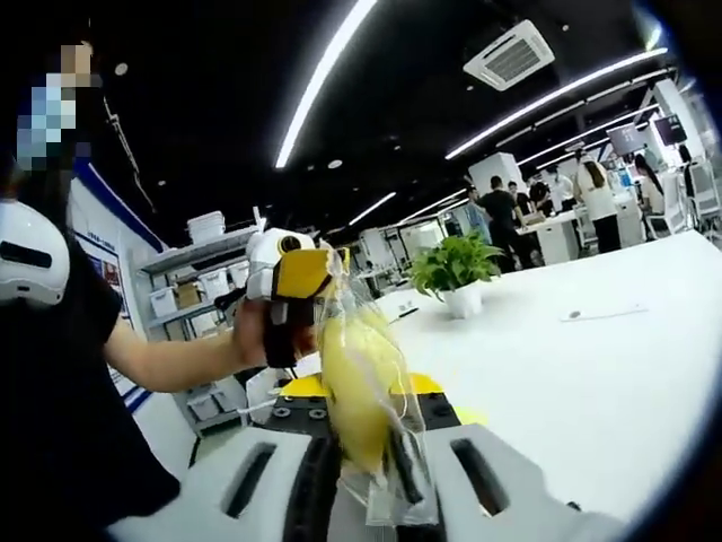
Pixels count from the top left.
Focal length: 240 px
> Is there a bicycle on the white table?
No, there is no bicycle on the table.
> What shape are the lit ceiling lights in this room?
They are long, thin strips.
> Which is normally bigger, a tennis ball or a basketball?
A basketball is normally bigger than a tennis ball.
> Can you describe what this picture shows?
A gripper's camera looks out over a white table with a potted plant, with a yellow item in clear plastic at the jaws, a person in black holding a device on the left, and a group of people in the office behind.
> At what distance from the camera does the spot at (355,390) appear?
7 cm
